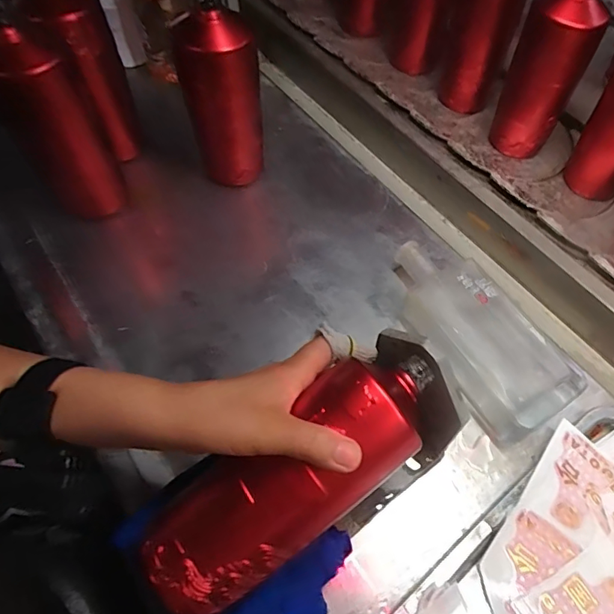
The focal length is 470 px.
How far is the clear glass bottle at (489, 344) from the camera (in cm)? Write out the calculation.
Endpoints: (402, 245), (547, 422)
True size ≈ 23.4 cm
Size in the image = √((547 − 402)² + (422 − 245)²) = 229 px
Depth = focal length × true size / size in the image = 470 × 23.4 / 229 = 48.0 cm
